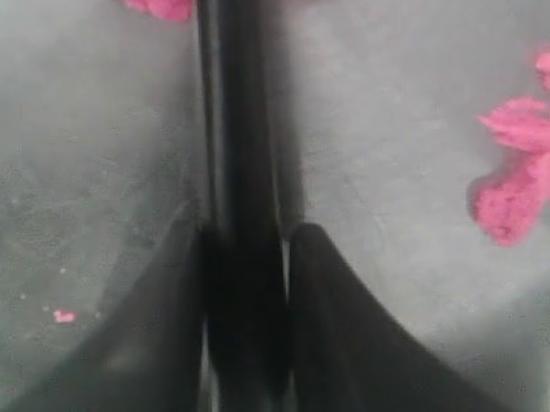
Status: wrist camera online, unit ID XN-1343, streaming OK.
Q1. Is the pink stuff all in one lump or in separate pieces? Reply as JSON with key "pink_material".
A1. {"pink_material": "separate pieces"}

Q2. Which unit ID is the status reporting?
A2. XN-1343

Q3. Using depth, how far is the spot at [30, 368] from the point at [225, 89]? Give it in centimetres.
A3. 7.2

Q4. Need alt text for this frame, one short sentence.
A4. A long black object runs between dark gripper fingers above a grey surface with bits of pink material.

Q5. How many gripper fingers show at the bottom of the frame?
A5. Two fingers

